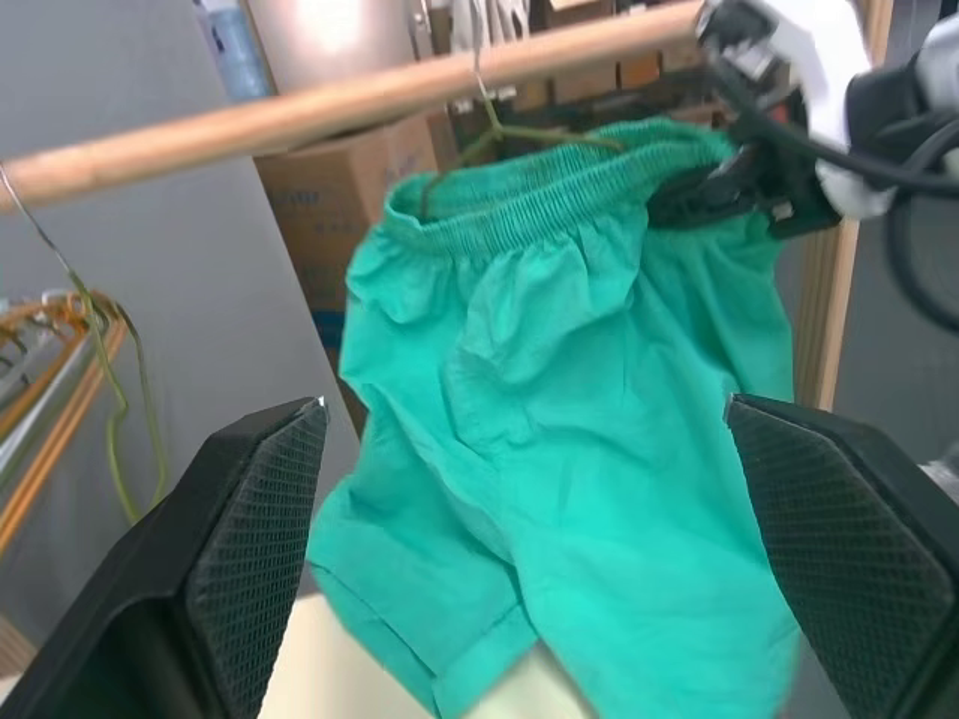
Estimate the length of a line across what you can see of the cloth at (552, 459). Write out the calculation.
True span ≈ 25.3 cm
Opposite edges: (552, 150), (552, 650)
Span in pixels = 650 − 150 = 500 px
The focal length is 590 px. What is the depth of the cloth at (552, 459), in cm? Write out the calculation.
Depth = focal length × true span ÷ span in pixels = 590 × 25.3 ÷ 500 = 29.9 cm
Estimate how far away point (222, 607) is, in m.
0.064
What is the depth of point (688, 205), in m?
0.280
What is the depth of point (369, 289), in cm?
33.3
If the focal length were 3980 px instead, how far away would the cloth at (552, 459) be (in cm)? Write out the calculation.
Depth = focal length × true span ÷ span in pixels = 3980 × 25.3 ÷ 500 = 201.4 cm
